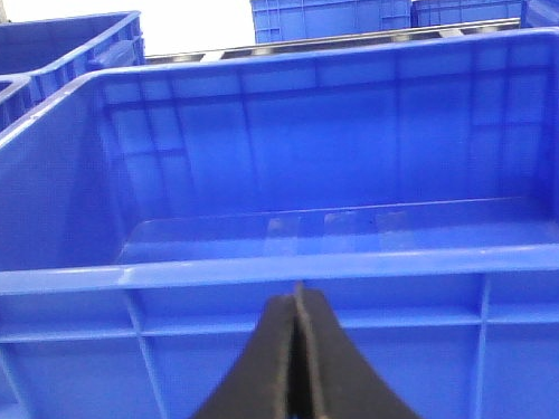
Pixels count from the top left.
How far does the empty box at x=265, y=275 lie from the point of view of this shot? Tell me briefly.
The camera sees the empty box at x=265, y=275 at a depth of 20.5 cm.

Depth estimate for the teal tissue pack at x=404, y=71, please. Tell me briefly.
I can't tell, because I don't see any teal tissue pack.

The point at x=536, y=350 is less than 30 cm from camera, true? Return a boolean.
True

